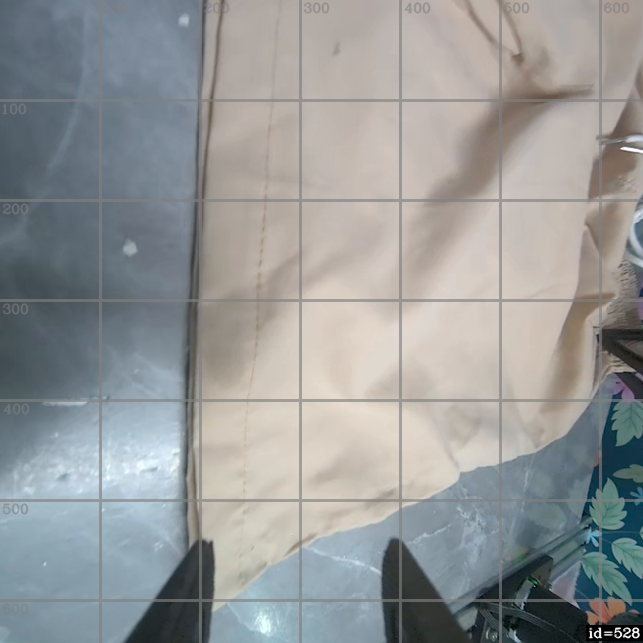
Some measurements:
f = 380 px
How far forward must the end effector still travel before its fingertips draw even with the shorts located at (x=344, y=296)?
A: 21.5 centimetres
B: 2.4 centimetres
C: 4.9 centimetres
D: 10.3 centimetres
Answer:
D
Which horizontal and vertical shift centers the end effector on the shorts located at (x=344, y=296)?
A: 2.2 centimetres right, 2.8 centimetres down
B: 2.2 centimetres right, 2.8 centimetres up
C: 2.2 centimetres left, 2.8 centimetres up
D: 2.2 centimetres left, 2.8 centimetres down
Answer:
B
